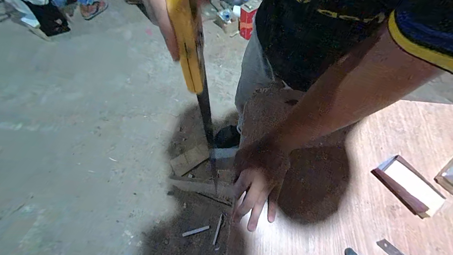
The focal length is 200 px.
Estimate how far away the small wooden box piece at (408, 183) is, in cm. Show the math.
Endpoints: (383, 162), (435, 213)
Real size ~ 14.3 cm
Size in the image = sqrt((435 - 383)**2 + (213 - 162)**2) = 73 px
Depth = focal length * real size / size in the image = 200 * 14.3 / 73 = 39.2 cm
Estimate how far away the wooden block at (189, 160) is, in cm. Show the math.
Endpoints: (172, 170), (208, 149)
Real size ~ 25.9 cm
Size in the image = sqrt((208 - 172)**2 + (170 - 149)**2) = 42 px
Depth = focal length * real size / size in the image = 200 * 25.9 / 42 = 123.3 cm
